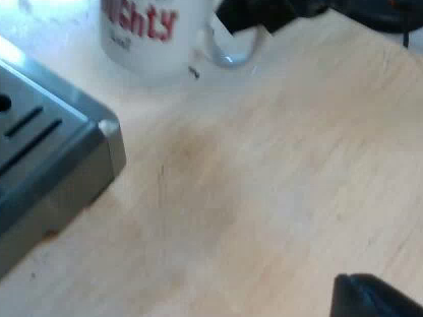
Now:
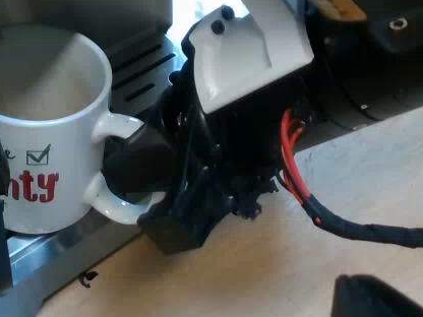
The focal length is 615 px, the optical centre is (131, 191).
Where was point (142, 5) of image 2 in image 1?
out of view
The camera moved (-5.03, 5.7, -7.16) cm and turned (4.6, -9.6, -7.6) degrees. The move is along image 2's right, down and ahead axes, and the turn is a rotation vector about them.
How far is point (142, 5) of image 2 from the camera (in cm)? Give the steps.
Same point in image 1: out of view, so can't triangulate
Estimated depth ~ 47.9 cm
